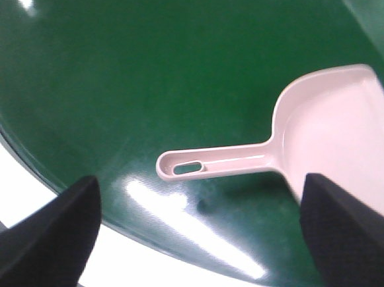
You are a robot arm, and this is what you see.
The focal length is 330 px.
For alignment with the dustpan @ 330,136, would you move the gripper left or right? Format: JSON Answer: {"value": "right"}
